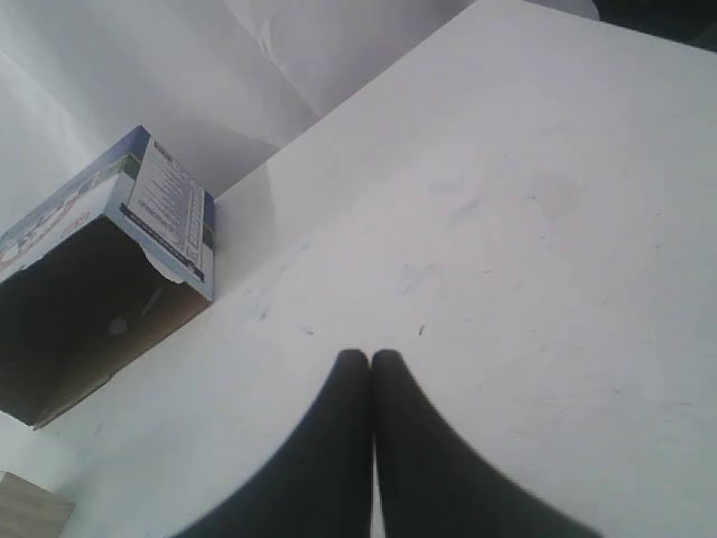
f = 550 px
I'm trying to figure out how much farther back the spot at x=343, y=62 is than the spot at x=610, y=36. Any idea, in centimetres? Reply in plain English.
The spot at x=343, y=62 sits 21.9 centimetres further back.

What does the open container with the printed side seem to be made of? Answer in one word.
Cardboard

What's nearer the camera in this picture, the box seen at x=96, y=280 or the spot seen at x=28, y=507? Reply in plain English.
The spot seen at x=28, y=507, it seems.

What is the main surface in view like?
It is a flat, whitish surface with some scuffs and dark marks.

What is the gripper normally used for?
Grasping and holding objects

